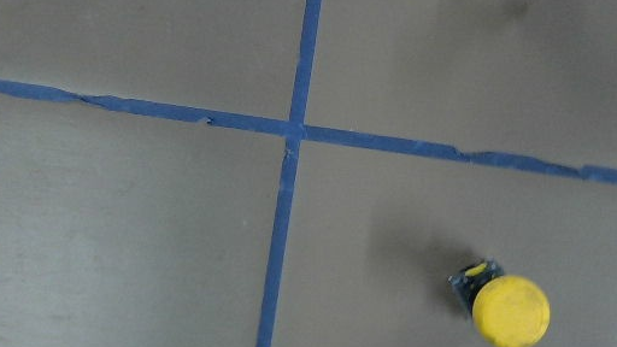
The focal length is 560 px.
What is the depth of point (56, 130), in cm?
38.0
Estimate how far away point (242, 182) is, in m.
0.37
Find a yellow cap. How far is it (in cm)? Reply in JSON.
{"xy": [510, 311], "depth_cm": 29.0}
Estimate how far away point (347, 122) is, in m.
0.37
